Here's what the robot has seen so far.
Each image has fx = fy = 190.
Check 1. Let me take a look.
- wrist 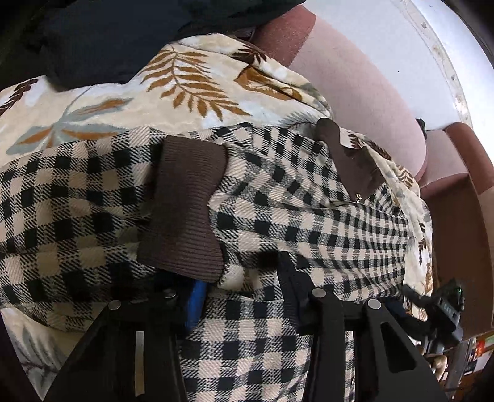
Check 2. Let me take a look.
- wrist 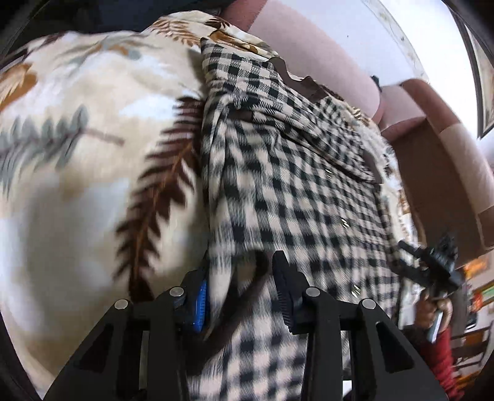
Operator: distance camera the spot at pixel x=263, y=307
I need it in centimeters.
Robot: The camera is 11.9 centimetres from the spot at pixel x=263, y=307.
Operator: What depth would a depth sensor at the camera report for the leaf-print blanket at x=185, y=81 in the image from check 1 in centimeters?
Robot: The depth is 18.9 centimetres.
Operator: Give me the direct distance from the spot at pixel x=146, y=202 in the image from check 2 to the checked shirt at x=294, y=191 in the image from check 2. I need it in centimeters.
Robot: roughly 14.3 centimetres
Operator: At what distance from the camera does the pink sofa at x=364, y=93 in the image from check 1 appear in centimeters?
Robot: Around 35.6 centimetres.
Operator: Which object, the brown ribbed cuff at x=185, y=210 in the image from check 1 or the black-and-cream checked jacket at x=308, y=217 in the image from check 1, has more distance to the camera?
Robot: The black-and-cream checked jacket sits farther back.
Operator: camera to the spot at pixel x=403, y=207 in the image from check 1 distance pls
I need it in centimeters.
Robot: 41.9 centimetres from the camera.
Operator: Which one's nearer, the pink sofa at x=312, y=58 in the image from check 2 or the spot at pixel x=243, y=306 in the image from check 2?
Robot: The closer one is the spot at pixel x=243, y=306 in the image from check 2.
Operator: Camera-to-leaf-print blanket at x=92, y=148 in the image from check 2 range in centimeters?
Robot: Its depth is about 9.7 centimetres.
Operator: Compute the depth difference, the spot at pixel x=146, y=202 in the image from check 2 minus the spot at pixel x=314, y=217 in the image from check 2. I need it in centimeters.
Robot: Approximately -8.4 centimetres.
